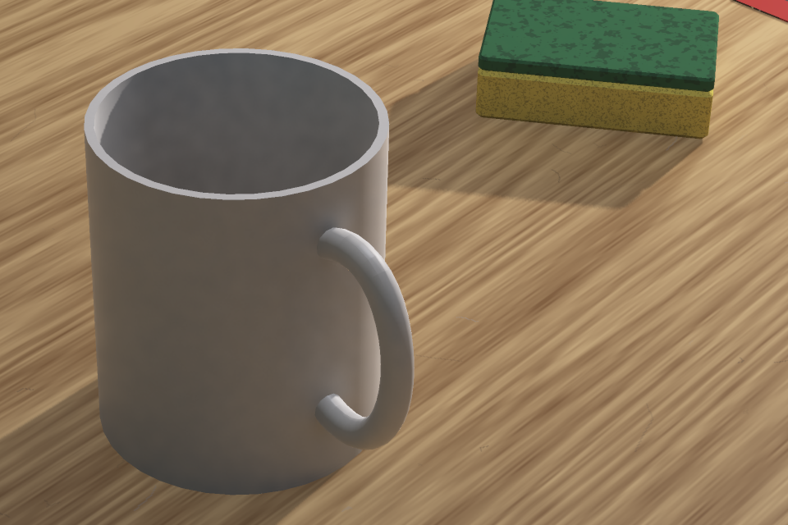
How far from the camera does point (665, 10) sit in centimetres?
92.1

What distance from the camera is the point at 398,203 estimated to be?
0.843 m

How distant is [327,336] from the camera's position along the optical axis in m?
0.676

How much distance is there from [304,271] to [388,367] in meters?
0.038

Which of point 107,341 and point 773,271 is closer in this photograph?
point 107,341

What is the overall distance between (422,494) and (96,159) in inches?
5.77

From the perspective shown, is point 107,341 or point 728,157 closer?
point 107,341

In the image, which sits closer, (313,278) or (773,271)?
(313,278)

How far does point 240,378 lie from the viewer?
0.672m

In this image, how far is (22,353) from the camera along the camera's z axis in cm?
75.6

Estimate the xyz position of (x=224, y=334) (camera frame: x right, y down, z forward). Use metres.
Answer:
(-0.050, 0.021, 0.663)

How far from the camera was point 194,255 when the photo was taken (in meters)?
0.649

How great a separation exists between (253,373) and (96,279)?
0.193 ft

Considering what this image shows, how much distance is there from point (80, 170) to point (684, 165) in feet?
0.766

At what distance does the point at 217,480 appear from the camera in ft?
2.277

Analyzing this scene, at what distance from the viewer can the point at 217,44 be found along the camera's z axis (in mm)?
945

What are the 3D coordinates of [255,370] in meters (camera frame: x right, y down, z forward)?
(-0.041, 0.032, 0.671)
